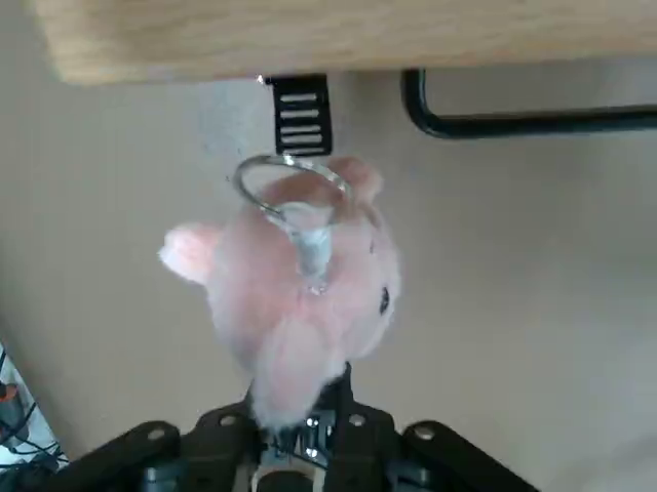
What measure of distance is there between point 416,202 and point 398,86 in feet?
0.392

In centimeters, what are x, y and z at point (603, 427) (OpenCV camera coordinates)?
(41.9, 27.5, 60.7)

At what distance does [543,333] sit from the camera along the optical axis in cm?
51.7

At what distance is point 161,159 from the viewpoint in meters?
0.396

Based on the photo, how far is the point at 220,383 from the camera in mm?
546

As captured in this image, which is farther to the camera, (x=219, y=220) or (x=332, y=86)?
(x=219, y=220)

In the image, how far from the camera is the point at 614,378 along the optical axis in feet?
1.825

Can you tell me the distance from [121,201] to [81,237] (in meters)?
0.068

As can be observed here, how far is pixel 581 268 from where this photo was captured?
1.544ft

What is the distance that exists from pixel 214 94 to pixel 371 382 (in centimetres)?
41.2

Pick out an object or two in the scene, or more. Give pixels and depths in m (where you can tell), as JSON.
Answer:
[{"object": "pink doll", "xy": [319, 261]}, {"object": "black handle", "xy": [534, 123], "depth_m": 0.148}]

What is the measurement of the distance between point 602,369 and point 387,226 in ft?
1.269

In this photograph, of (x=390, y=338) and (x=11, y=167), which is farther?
(x=390, y=338)

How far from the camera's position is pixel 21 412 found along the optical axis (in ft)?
1.816

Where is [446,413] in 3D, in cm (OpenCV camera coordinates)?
(17.0, 24.3, 58.6)

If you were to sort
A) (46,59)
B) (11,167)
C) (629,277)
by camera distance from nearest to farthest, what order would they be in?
(46,59) → (11,167) → (629,277)

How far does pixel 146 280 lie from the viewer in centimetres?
46.3

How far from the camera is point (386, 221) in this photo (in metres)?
0.437
